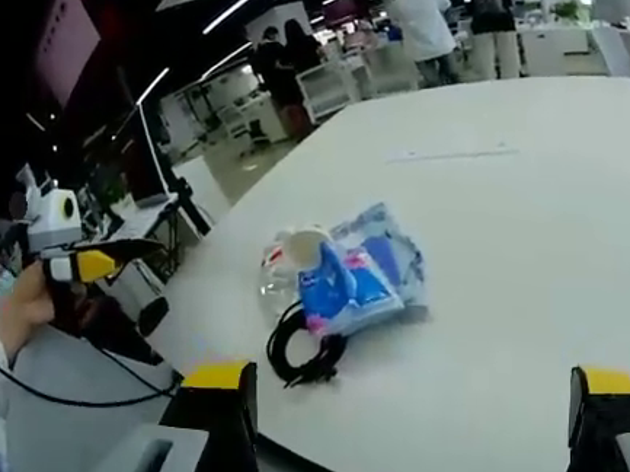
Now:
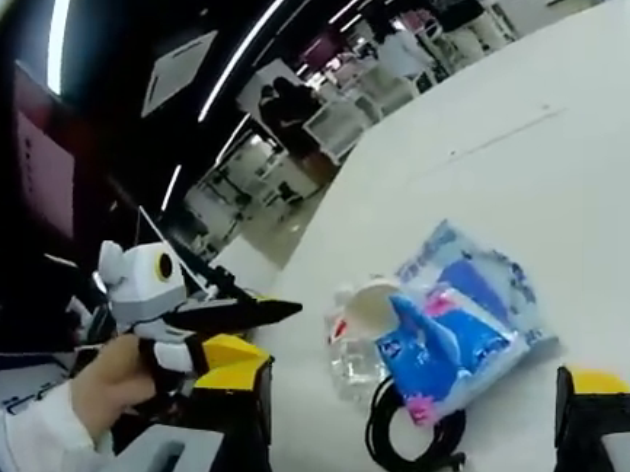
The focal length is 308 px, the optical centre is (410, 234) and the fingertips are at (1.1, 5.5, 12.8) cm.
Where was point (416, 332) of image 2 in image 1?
[331, 274]
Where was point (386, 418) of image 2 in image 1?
[287, 334]
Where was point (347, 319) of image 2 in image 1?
[282, 250]
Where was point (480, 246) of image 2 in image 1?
[400, 231]
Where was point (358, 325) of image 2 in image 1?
[290, 257]
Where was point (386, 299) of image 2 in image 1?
[317, 244]
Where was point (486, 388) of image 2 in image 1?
[367, 324]
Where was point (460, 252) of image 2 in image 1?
[384, 230]
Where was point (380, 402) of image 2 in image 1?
[287, 320]
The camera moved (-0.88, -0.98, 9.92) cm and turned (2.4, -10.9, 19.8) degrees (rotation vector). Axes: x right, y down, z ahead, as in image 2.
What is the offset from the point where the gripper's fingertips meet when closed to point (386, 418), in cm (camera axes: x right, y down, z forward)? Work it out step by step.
In image 1: (287, 334)
Lens distortion: too large to triangulate
Depth by eye ~ 27.5 cm
Right of the camera ~ -2.5 cm
Down from the camera ~ 18.9 cm
Offset = (right, down, depth) - fingertips = (-2.5, 18.9, 27.5) - (1.1, 5.5, 12.8) = (-3.6, 13.4, 14.7) cm
Would closing now pinch that exact spot? no
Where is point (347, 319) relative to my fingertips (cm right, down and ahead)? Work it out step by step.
In image 1: (282, 250)
Lens distortion: small
With the camera's turn undone = (282, 250) rotated by (-2.4, 10.9, -19.8) degrees = (359, 292)
Parallax in y = 292 - 319 = -27 px
Pixels from centre = 292 - 234 = 58 px
Depth = (focal length * move down - pixels from centre * move ahead) / parallax = (308 * (-0.98) - 58 * 9.92) / (-27) = (-301.84 - 575.36) / (-27) = -877.2 / (-27) = 32.5 cm
Right of the camera ~ -7.0 cm
Down from the camera ~ 9.4 cm
Offset = (right, down, depth) - fingertips = (-7.0, 9.4, 32.5) - (1.1, 5.5, 12.8) = (-8.1, 3.9, 19.7) cm
Would closing now pinch that exact spot? no
